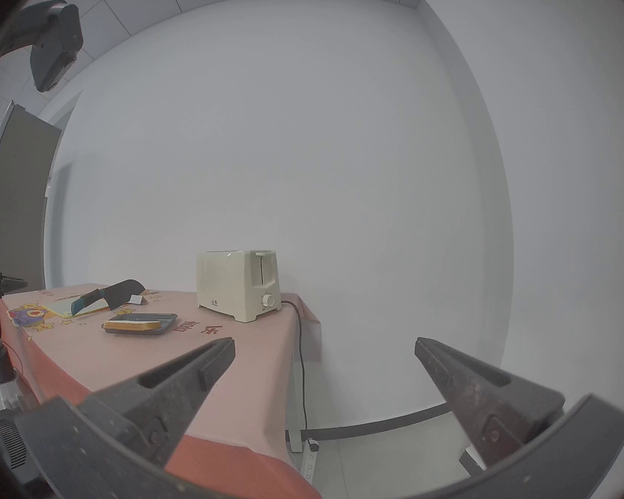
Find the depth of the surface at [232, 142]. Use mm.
713
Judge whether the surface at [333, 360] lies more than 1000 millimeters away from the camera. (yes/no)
No.
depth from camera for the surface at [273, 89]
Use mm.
715
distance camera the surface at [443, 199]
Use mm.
704
